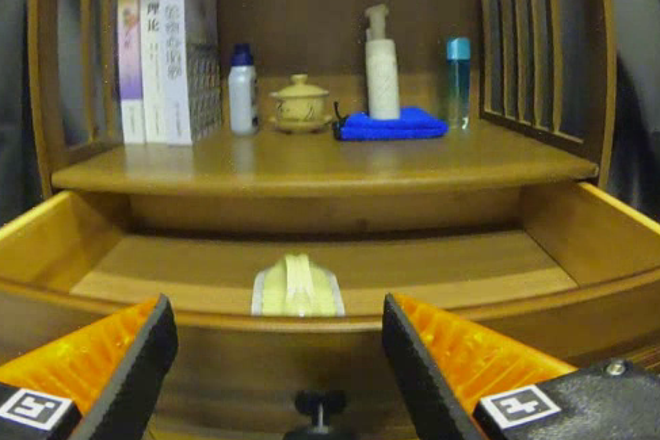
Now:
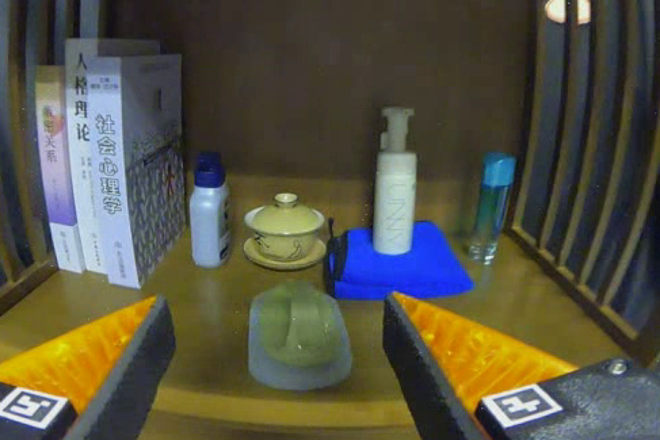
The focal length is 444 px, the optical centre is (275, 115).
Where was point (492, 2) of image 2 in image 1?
out of view
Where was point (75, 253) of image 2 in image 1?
[139, 124]
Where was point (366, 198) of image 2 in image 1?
[363, 90]
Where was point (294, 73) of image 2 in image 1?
out of view
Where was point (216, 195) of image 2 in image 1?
[247, 73]
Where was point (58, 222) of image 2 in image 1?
[129, 99]
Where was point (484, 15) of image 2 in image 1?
out of view
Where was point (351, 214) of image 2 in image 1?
[353, 104]
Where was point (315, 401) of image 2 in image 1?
[333, 172]
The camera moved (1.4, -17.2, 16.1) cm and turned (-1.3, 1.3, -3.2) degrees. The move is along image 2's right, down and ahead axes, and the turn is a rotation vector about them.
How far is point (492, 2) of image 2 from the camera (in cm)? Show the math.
Same point in image 1: out of view, so can't triangulate
Depth ≈ 48.4 cm
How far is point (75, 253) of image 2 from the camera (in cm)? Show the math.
Same point in image 1: (139, 124)
Lens distortion: too large to triangulate
Depth ≈ 39.8 cm
